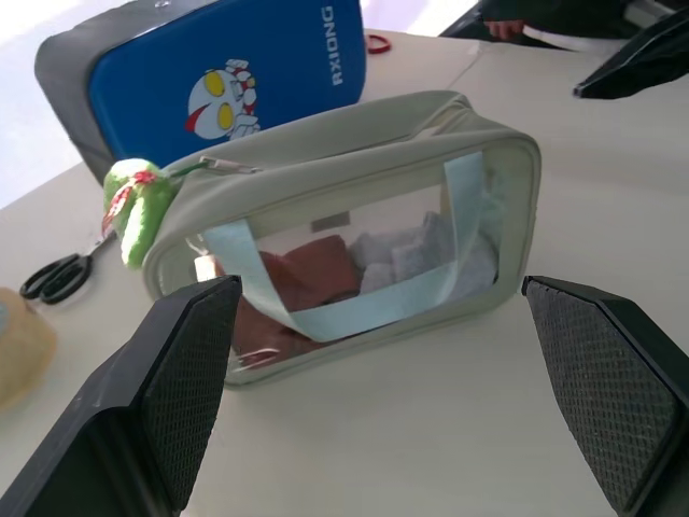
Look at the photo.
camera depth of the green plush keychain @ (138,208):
0.240 metres
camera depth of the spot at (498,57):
0.678 metres
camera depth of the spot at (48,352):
0.357 metres
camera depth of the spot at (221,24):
0.396 metres
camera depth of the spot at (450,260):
0.284 metres
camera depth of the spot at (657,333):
0.068 metres
